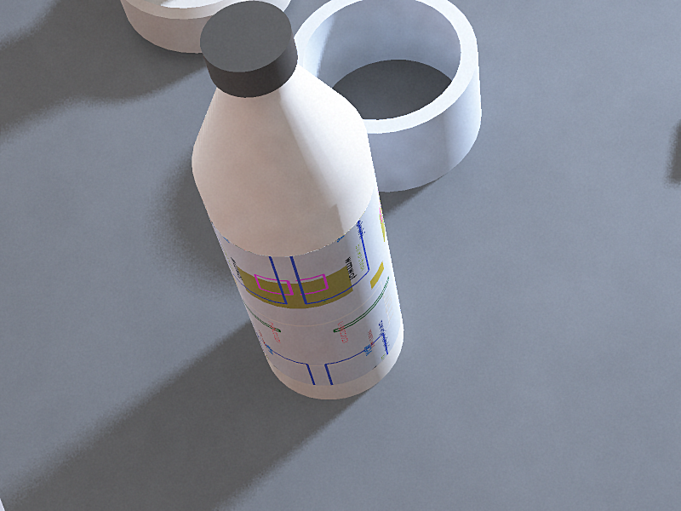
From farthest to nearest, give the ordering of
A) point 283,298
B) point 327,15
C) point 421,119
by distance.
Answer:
point 327,15
point 421,119
point 283,298

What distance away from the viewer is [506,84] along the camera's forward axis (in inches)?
25.34

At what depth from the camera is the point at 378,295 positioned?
0.515 metres

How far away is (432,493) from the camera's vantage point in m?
0.536

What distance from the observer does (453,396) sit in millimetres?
558

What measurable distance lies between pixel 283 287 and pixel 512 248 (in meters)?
0.154

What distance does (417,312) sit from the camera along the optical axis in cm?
58.2

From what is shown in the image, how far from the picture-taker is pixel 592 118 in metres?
0.626

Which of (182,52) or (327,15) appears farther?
(182,52)

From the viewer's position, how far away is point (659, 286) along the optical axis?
573mm

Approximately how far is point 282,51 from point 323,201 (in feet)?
0.205

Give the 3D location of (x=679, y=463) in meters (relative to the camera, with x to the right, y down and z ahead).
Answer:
(0.142, 0.087, 0.529)

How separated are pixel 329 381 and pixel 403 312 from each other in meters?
0.056

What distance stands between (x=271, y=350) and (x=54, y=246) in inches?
5.86

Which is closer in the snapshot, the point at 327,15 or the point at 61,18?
the point at 327,15

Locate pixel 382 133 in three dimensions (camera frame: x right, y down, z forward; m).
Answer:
(0.019, -0.056, 0.578)

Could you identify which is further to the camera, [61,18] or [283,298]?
[61,18]

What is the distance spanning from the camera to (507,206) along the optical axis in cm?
60.6

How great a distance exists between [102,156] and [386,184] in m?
0.152

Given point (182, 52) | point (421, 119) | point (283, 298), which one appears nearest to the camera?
point (283, 298)

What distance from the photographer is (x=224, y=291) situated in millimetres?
602

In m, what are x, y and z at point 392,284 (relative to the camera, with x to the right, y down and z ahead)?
(0.022, 0.012, 0.531)

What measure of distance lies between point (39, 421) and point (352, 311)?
0.556 ft
